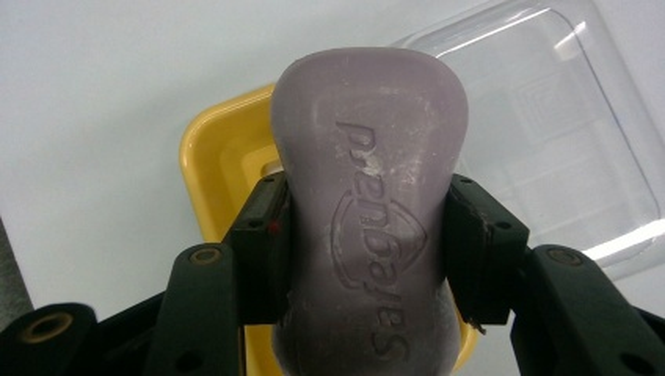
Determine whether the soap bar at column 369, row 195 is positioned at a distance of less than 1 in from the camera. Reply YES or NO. NO
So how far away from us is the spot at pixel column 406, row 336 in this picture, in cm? 7.3
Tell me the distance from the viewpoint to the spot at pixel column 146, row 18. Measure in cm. 18.1
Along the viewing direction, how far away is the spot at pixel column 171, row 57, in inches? 7.0
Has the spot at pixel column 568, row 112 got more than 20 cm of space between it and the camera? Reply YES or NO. NO
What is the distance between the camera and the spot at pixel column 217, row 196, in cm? 14.8
